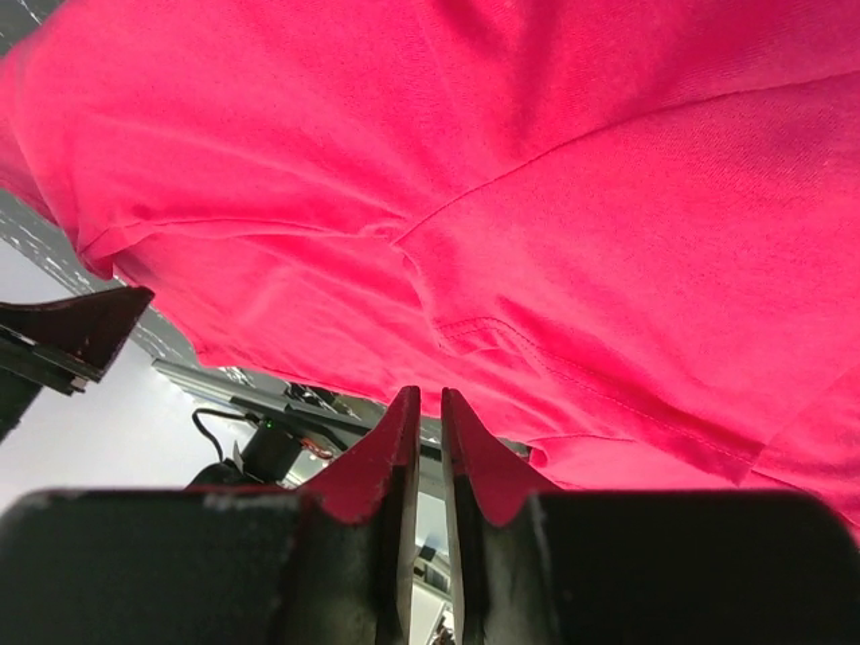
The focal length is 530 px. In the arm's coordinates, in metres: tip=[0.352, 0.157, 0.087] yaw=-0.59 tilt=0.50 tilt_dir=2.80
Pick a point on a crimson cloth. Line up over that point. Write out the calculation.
Crimson cloth: pixel (578, 214)
Where the gripper would land: (523, 235)
Offset right in the picture ~ 0.016 m
Offset up in the picture ~ 0.019 m
Picture right, in the arm's axes = (cos(yaw), sin(yaw)) = (cos(-0.59), sin(-0.59)) = (0.831, -0.556)
Picture up, in the arm's axes = (-sin(yaw), cos(yaw)) = (0.556, 0.831)
Move = offset right * picture right + offset up * picture up = 0.016 * (0.831, -0.556) + 0.019 * (0.556, 0.831) = (0.024, 0.007) m
New position = tip + move = (0.352, 0.157) + (0.024, 0.007) = (0.376, 0.164) m
Distance to move = sqrt(0.024**2 + 0.007**2) = 0.025 m
Lined up already (within 0.02 m)? 0.025 >= 0.02, so no
